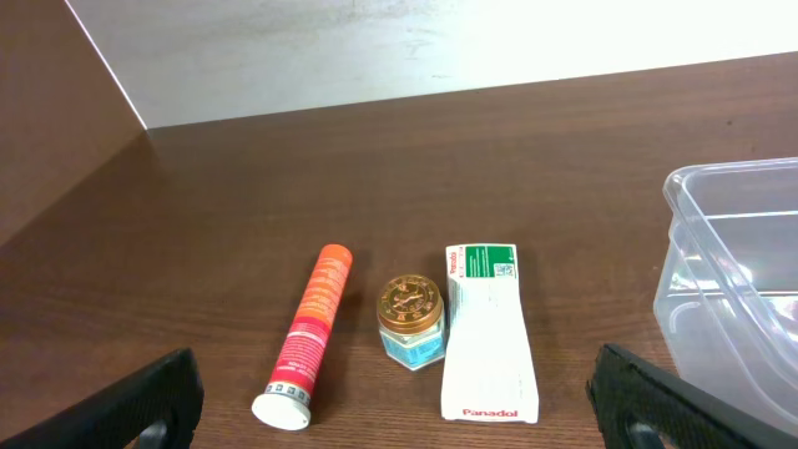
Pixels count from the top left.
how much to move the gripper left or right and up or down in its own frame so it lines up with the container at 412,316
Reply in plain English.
The in-plane displacement from the gripper axis to the container at 412,316 amounts to 0.8 cm right and 7.9 cm down.
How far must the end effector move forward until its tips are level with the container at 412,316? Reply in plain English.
Along the tool axis, the container at 412,316 sits beyond the tool tip by 11.9 cm.
